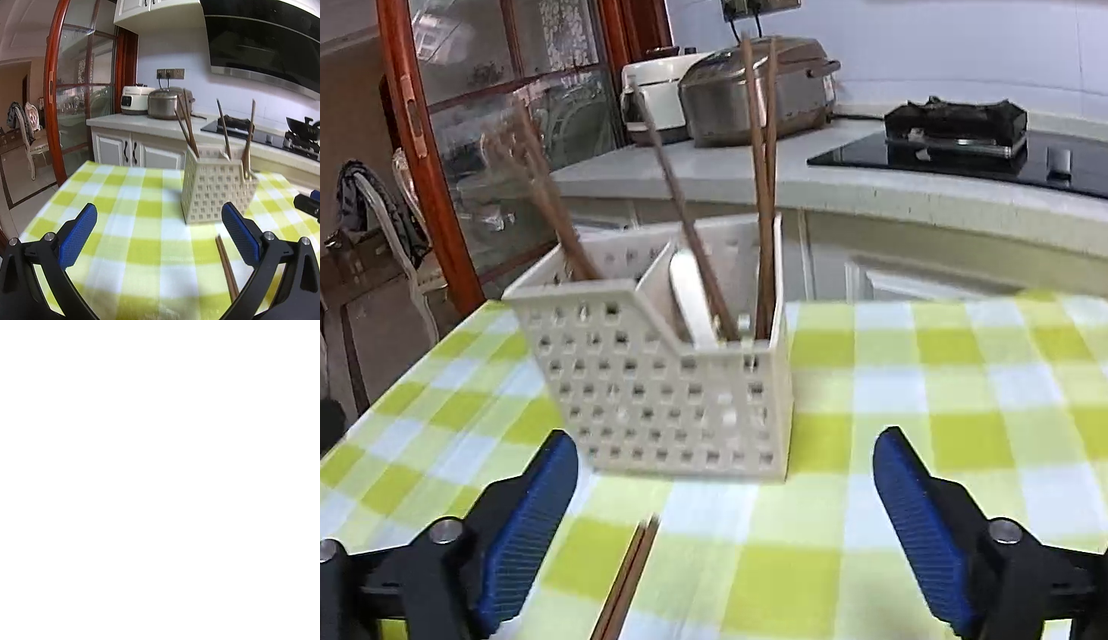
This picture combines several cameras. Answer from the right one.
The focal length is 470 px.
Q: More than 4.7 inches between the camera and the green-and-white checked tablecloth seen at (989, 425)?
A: Yes.
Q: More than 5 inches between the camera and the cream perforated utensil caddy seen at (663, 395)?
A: Yes.
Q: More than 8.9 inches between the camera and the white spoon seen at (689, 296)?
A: Yes.
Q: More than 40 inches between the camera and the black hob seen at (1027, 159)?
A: No.
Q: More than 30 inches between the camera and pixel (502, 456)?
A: No.
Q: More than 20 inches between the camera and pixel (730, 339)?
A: No.
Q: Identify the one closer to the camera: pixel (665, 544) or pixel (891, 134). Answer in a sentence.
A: In this photo, of pixel (665, 544) and pixel (891, 134), the one closer to the camera is pixel (665, 544).
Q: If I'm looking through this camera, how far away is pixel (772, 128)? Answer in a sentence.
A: Measured from the camera, pixel (772, 128) is 9.8 inches away.
